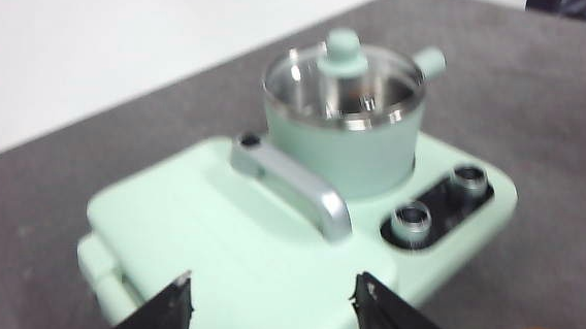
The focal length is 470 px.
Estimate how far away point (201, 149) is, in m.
0.492
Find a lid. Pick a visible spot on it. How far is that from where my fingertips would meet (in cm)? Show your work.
Where the fingertips would meet: pixel (277, 289), depth ≈ 12.3 cm
Lid: pixel (343, 84), depth ≈ 44.5 cm
Forward = object depth - fingertip depth = 44.5 - 12.3 = 32.2 cm
Right of the fingertips ≈ 6.5 cm
Down from the fingertips ≈ -11.8 cm
Total distance = √(forward² + right² + down²) = √(32.2² + 6.5² + (-11.8)²) = 34.9 cm
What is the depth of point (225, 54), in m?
0.869
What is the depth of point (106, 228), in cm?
40.5
